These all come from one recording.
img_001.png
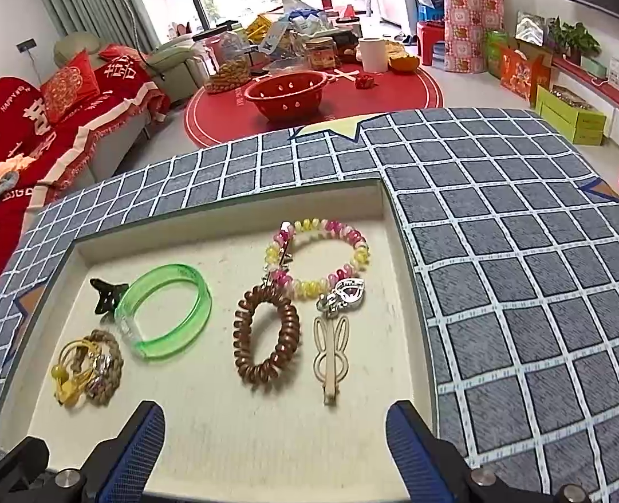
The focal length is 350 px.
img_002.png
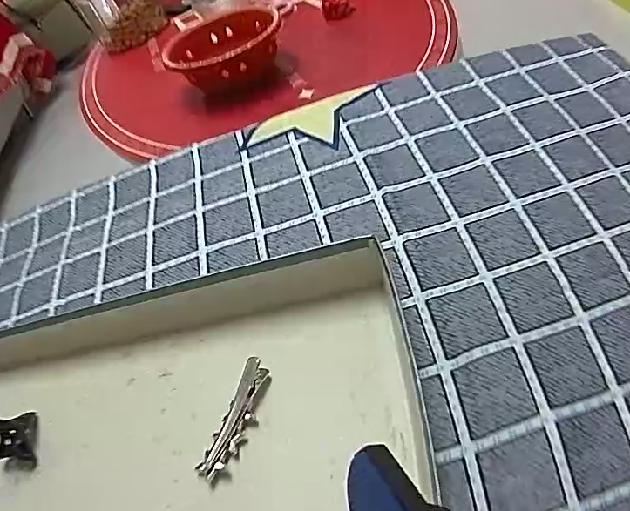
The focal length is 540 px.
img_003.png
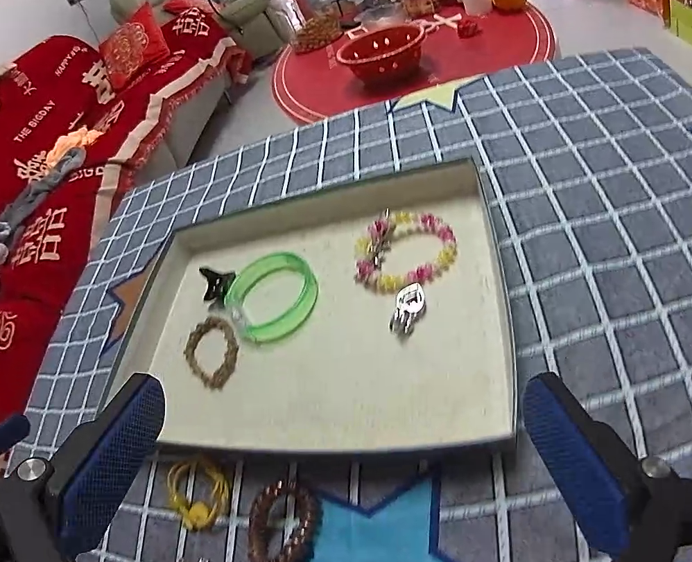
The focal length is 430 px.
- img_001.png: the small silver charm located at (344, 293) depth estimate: 222 millimetres
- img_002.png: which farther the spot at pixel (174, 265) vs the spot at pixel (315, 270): The spot at pixel (174, 265)
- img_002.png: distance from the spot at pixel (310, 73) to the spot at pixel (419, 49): 156 millimetres
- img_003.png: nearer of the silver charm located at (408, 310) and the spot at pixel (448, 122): The silver charm located at (408, 310)
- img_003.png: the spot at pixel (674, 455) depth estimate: 158 millimetres
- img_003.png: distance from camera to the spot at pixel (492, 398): 223 millimetres
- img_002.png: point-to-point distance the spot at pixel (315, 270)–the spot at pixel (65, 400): 166 millimetres
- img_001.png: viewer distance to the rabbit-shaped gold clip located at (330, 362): 189 millimetres
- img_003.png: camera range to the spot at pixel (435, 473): 209 millimetres
